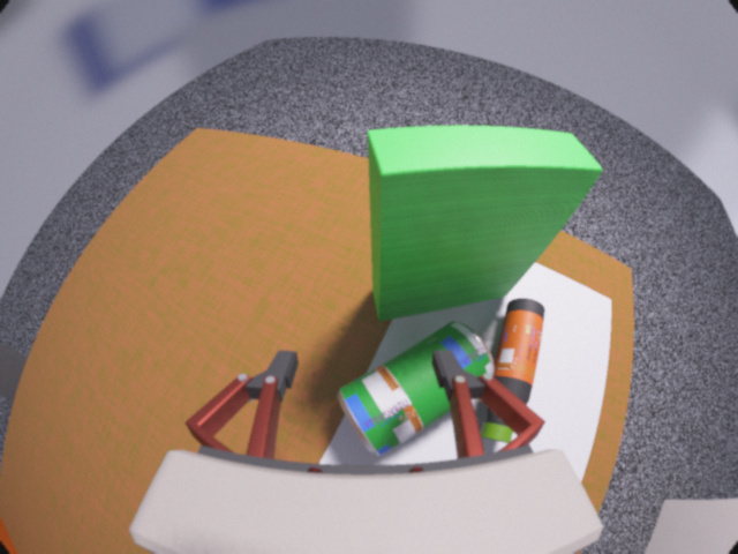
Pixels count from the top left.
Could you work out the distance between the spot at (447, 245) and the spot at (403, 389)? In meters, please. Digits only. 0.11
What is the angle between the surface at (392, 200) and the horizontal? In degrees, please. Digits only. 90
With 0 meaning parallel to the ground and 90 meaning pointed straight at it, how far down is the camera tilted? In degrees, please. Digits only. 61
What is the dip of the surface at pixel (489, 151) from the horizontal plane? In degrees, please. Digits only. 0
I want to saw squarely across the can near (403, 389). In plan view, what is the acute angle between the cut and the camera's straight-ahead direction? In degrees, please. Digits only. 31
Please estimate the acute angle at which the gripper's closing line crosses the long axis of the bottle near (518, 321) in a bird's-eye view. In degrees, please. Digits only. 67
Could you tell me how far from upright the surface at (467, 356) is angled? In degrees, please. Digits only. 86
